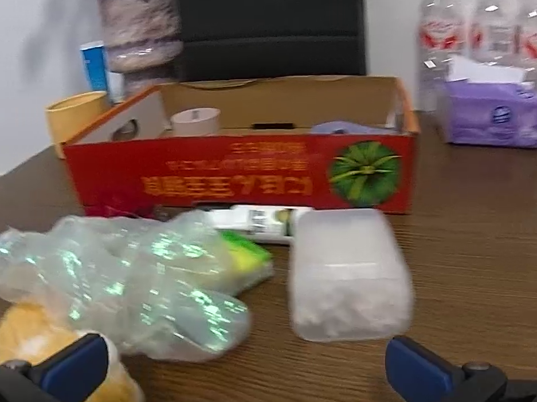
[request] Is the left half of the image free of the purple tissue pack?
[reply] yes
[request] If the image were rotated by four quarter turns, would the purple tissue pack sit on the left or right?
[reply] right
